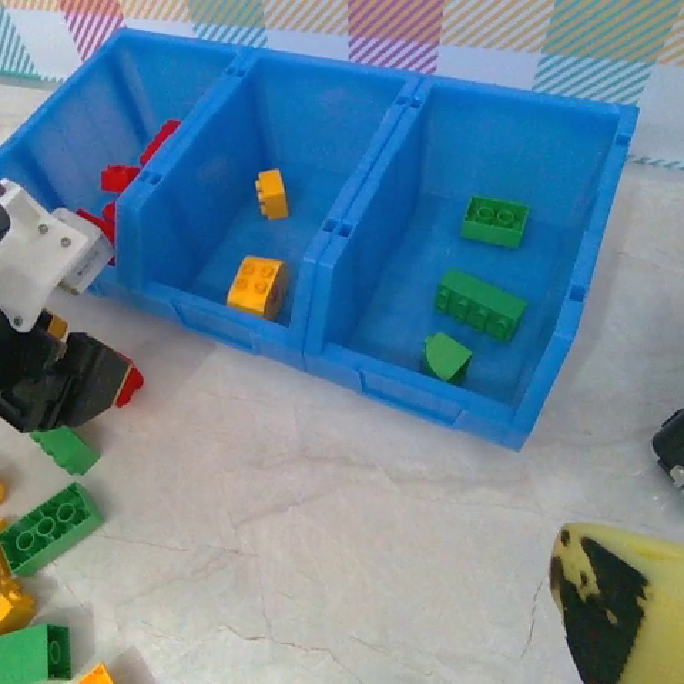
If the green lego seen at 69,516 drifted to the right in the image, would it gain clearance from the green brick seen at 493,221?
No.
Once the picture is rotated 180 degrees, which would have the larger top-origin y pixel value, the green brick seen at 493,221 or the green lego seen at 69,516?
The green brick.
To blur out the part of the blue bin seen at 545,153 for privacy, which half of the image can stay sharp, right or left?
Left.
